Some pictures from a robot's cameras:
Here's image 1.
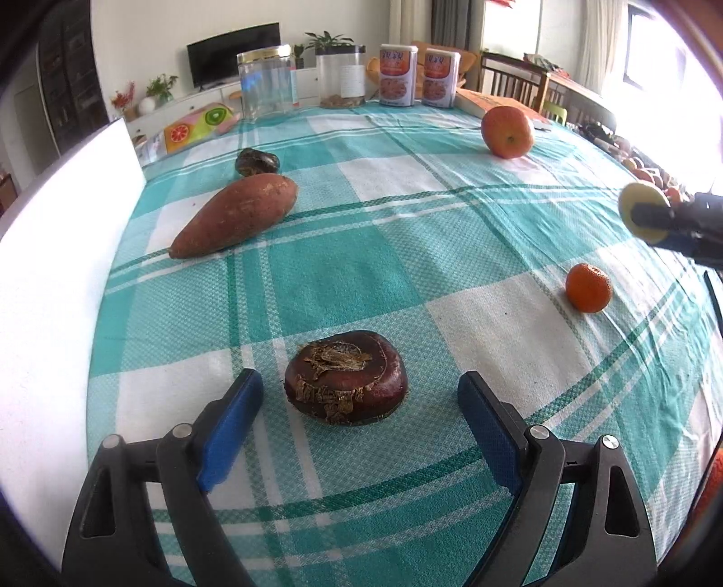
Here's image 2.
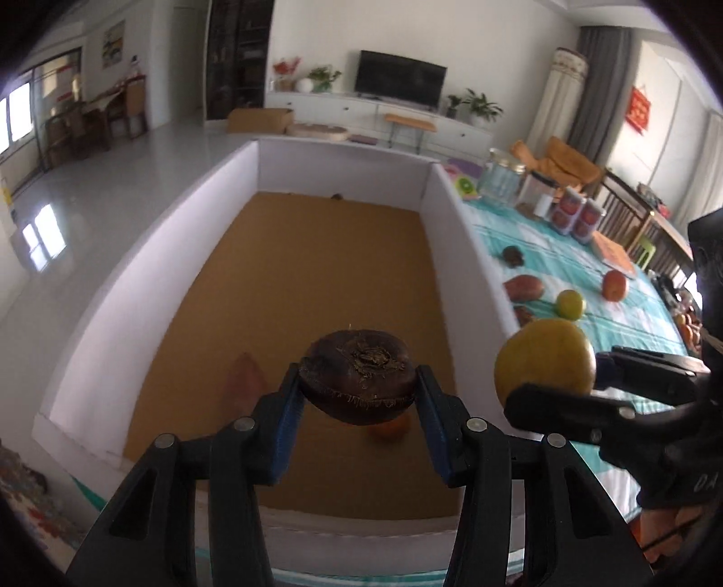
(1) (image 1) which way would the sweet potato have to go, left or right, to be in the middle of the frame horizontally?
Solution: right
